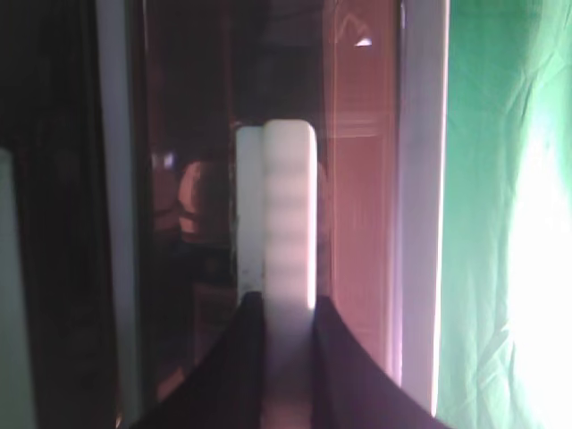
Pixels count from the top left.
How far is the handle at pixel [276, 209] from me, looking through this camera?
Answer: 105mm
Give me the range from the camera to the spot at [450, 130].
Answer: 369mm
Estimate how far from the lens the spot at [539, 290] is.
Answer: 392mm
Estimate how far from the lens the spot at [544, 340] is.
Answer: 399mm
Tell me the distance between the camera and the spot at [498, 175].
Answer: 373mm
